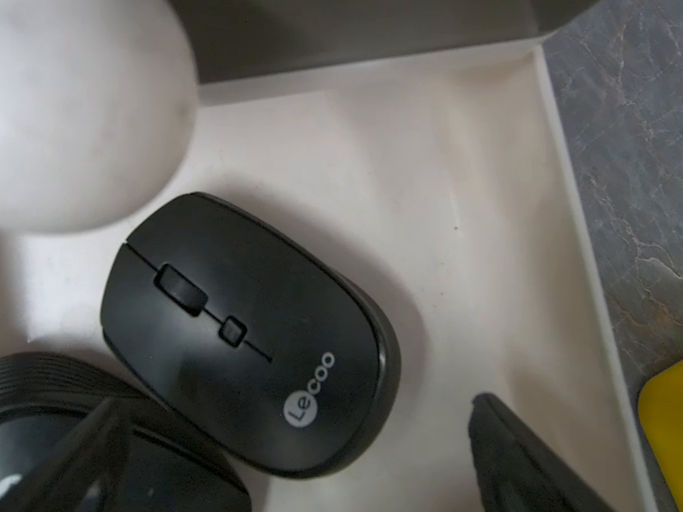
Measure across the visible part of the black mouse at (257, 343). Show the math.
Physical span ≈ 9.0 cm
Endpoints: (121, 248), (379, 429)
Apparent span = √((379 - 121)² + (429 - 248)²) = 315 px
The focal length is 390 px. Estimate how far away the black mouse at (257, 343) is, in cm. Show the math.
Depth = focal length × physical span / apparent span = 390 × 9.0 / 315 = 11.1 cm
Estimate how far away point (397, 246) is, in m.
0.142
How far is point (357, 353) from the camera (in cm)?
11.2
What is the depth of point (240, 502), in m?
0.113
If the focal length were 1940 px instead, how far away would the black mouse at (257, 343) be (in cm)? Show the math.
Depth = focal length × physical span / apparent span = 1940 × 9.0 / 315 = 55.4 cm
